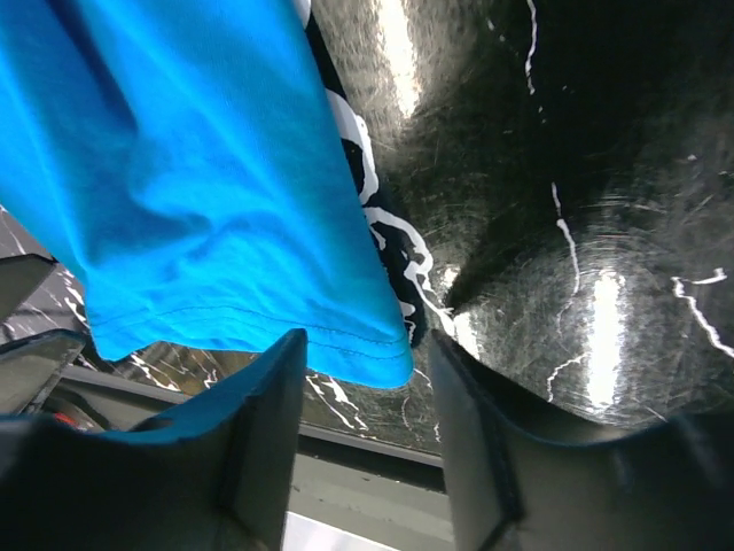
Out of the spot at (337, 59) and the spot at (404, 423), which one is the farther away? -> the spot at (404, 423)
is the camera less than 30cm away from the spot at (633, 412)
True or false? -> true
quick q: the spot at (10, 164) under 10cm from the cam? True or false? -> false
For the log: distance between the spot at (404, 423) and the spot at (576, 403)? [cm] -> 8.3cm
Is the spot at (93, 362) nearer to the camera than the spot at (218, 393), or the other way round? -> the spot at (218, 393)
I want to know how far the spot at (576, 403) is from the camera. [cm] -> 15.6cm
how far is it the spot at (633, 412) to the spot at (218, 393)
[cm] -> 13.2cm
